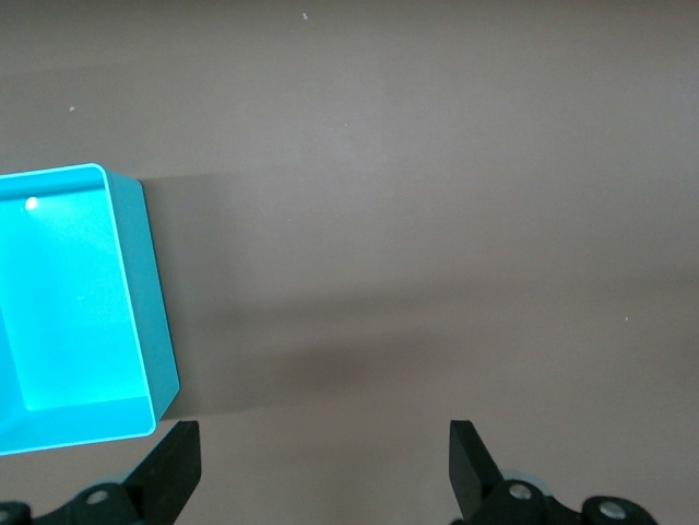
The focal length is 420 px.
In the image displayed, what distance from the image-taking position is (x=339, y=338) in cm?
58.1

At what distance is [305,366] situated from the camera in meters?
0.59

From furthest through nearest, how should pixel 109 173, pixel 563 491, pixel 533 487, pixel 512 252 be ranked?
pixel 563 491 > pixel 512 252 > pixel 109 173 > pixel 533 487

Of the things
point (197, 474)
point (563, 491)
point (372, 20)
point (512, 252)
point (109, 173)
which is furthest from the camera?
point (563, 491)

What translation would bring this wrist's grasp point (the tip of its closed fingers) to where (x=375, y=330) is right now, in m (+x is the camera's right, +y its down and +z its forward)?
(0.041, 0.025, 0.416)

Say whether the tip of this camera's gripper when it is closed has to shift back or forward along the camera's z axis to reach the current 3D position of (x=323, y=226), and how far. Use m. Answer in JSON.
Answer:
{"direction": "forward", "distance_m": 0.394}

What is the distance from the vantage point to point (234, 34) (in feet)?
1.70

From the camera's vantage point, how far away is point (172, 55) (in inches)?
20.51

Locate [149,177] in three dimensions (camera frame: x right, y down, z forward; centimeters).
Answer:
(-26.3, -11.5, 54.4)

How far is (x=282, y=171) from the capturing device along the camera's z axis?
21.48 inches

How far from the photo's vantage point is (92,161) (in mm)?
539

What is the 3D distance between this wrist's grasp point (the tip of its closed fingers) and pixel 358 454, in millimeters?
490

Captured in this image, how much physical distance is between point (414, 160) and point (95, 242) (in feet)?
1.42

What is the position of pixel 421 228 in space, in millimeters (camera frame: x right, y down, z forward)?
(90, -52, 560)

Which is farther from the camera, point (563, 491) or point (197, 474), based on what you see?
point (563, 491)

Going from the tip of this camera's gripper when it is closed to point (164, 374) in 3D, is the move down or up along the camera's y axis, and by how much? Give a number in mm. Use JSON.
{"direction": "down", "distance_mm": 76}

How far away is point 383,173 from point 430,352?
0.827 ft

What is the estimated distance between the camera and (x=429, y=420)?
602mm

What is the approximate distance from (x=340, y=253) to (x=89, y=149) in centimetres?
34.8

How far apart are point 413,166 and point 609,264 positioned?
0.985ft

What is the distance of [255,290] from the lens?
0.57 meters

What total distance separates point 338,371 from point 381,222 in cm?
21.4

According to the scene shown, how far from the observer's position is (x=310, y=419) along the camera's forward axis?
59.9 cm

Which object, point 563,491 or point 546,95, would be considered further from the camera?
point 563,491

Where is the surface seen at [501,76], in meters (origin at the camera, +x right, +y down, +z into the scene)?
(0.188, -0.242, 0.532)

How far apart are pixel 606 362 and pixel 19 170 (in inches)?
32.73

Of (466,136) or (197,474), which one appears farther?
(466,136)
